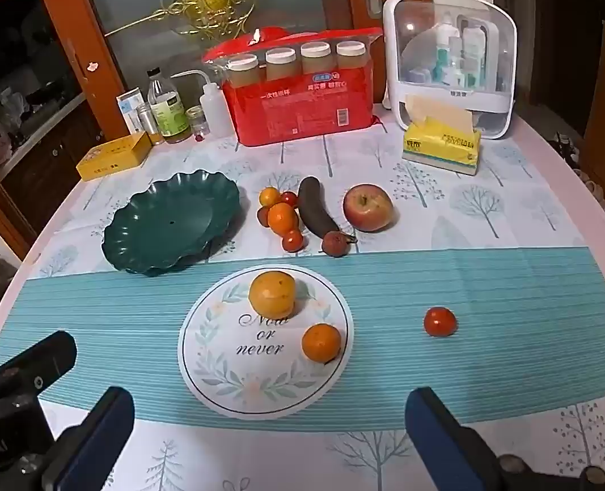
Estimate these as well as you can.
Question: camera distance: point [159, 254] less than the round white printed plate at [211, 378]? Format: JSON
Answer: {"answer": false}

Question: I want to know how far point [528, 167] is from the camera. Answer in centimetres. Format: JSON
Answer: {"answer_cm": 56.5}

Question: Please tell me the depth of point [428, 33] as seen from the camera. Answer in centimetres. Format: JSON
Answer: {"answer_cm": 58.5}

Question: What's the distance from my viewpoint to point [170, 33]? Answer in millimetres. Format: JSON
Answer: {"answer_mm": 711}

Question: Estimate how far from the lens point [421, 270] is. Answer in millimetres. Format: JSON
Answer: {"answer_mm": 424}

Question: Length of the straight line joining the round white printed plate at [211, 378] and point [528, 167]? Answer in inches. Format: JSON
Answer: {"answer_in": 26.0}

